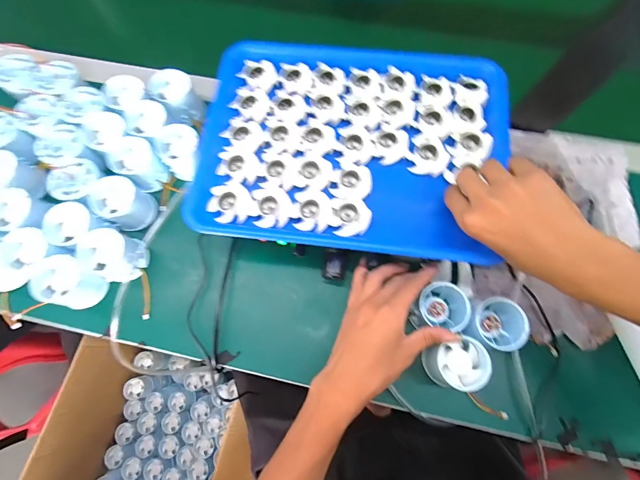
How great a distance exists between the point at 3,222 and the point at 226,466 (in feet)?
1.700

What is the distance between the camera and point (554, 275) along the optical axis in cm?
26.4

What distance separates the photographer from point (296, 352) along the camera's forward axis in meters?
0.393

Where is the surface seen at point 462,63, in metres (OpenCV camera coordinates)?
(0.176, -0.217, 0.406)

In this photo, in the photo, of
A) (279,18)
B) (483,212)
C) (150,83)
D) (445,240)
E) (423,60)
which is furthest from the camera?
(279,18)

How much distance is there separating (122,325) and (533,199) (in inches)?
17.28

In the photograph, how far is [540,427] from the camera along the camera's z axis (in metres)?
0.349

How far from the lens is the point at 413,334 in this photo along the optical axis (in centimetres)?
32.7

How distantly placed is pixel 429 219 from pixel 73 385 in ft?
2.589

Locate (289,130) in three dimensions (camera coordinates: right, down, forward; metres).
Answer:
(-0.035, -0.125, 0.377)

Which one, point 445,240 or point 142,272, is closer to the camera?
point 445,240

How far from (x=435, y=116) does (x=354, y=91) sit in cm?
10.2

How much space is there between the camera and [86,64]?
524mm

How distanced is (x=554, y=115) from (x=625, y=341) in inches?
10.71

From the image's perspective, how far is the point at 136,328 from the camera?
39.0 cm

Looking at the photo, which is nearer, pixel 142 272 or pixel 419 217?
pixel 419 217

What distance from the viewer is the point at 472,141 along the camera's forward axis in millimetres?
371

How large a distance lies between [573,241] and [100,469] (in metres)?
1.100

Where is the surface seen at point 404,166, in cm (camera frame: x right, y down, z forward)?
(9.5, -8.3, 37.2)

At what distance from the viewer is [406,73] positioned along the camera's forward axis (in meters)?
0.396

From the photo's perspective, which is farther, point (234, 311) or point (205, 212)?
point (234, 311)

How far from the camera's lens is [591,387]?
366 millimetres

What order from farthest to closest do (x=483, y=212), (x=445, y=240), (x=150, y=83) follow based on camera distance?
(x=150, y=83), (x=445, y=240), (x=483, y=212)
